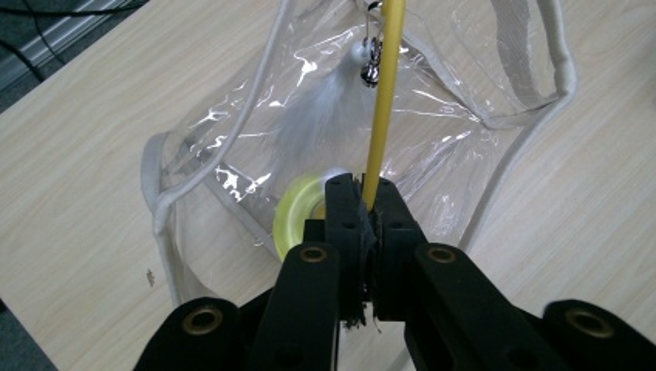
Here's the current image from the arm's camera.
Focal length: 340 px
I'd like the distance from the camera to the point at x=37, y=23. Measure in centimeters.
It's roughly 99.8 cm from the lens.
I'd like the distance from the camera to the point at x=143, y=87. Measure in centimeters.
The camera is 33.5 cm from the point at x=143, y=87.
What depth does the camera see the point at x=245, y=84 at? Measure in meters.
Approximately 0.336 m.
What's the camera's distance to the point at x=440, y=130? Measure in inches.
Looks like 13.4 in.
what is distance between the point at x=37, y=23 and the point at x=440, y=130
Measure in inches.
About 49.5 in, straight-line.
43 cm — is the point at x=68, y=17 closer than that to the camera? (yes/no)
No
